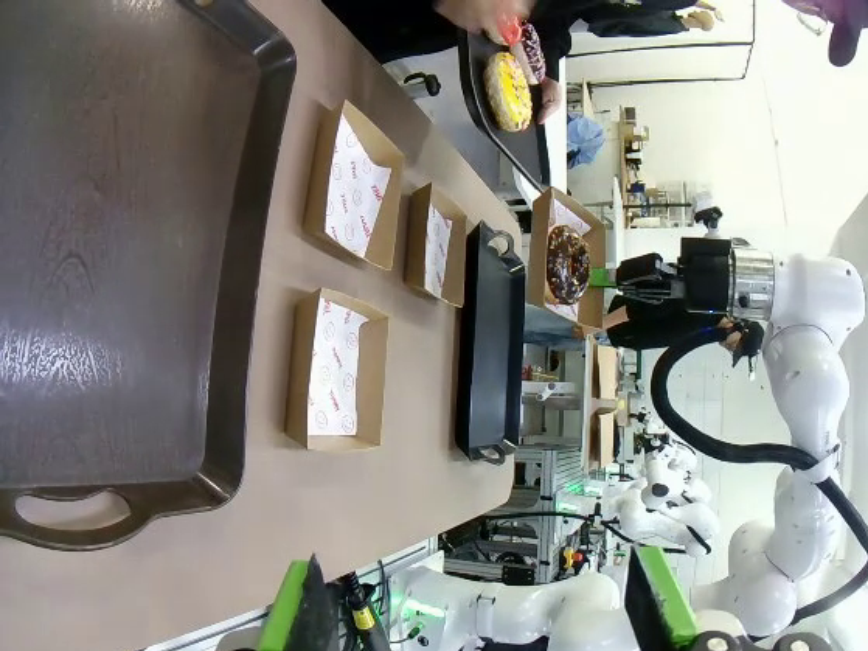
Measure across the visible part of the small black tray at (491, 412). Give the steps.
Real size ≈ 41.2 cm
Edges: (486, 460), (495, 230)
Apparent size = √((495 - 486)² + (460 - 230)²) = 230 px
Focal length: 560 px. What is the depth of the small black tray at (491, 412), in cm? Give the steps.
Distance from the camera = focal length × real size / apparent size = 560 × 41.2 / 230 = 100.3 cm
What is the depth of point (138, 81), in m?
0.29
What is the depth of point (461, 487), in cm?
89.6
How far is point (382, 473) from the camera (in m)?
0.65
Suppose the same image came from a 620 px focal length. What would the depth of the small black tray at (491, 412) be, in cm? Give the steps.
Distance from the camera = focal length × real size / apparent size = 620 × 41.2 / 230 = 111.1 cm
